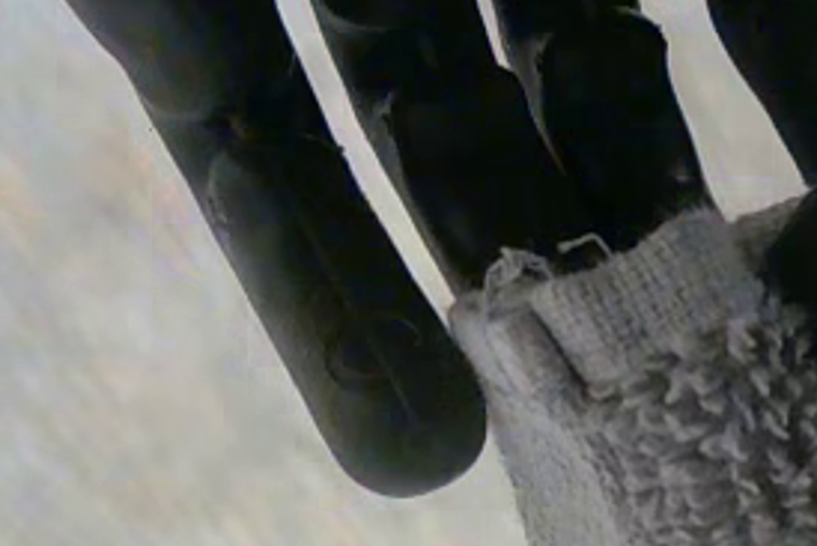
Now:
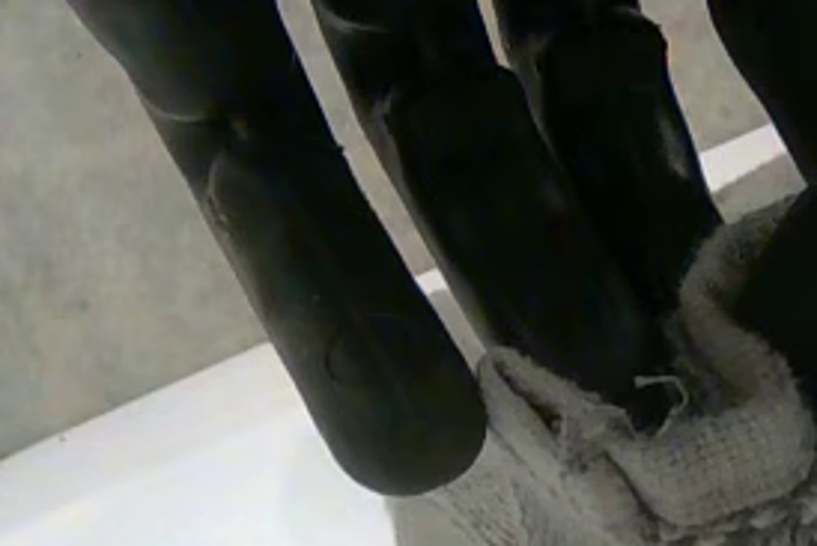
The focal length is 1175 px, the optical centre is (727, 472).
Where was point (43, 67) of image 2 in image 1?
out of view
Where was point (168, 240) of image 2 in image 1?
out of view
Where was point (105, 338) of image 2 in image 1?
out of view
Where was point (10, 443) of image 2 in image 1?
out of view
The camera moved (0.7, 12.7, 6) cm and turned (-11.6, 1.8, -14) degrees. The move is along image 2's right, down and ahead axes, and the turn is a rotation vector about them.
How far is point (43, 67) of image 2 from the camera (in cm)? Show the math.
Match in image 1: out of view, so can't triangulate
Depth by eye ≈ 56.4 cm
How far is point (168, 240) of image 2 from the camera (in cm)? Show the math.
Match in image 1: out of view, so can't triangulate
Depth by eye ≈ 60.8 cm
